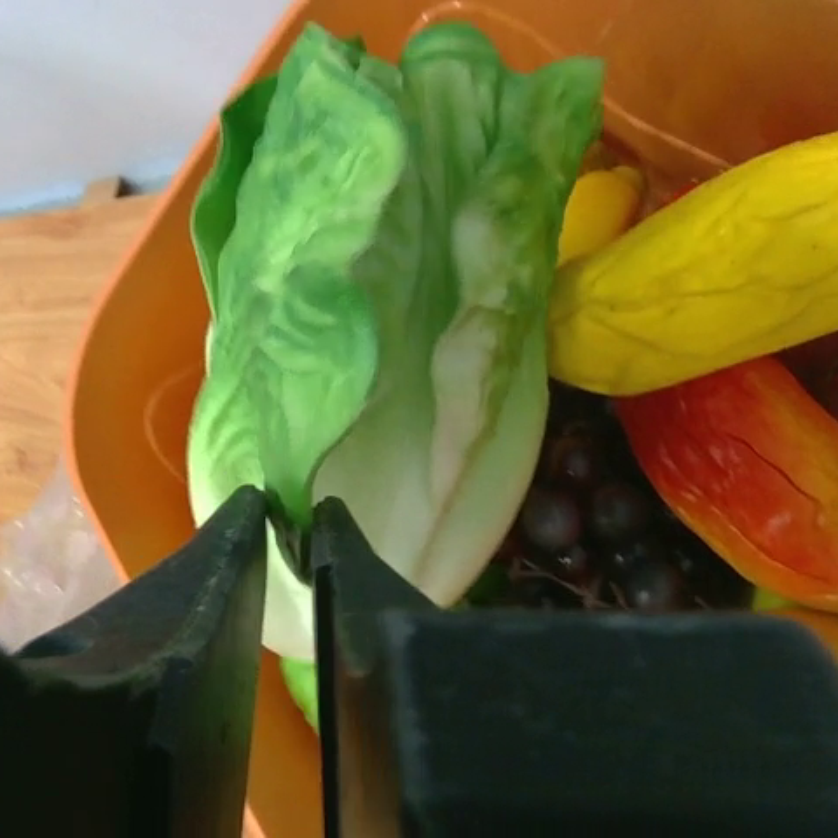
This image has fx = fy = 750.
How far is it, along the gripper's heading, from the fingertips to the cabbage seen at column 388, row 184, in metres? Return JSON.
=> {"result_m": 0.050}
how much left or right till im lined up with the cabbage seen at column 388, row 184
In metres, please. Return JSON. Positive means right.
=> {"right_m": 0.020}
